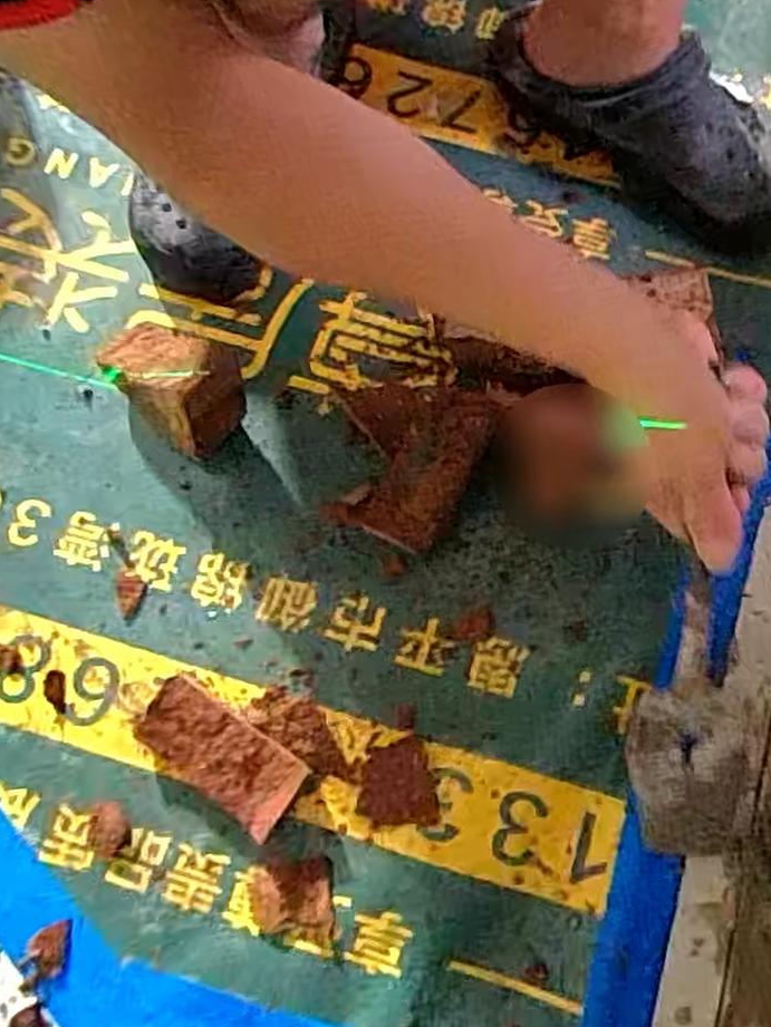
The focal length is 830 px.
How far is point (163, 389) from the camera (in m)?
0.518
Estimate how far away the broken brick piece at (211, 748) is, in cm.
50.4
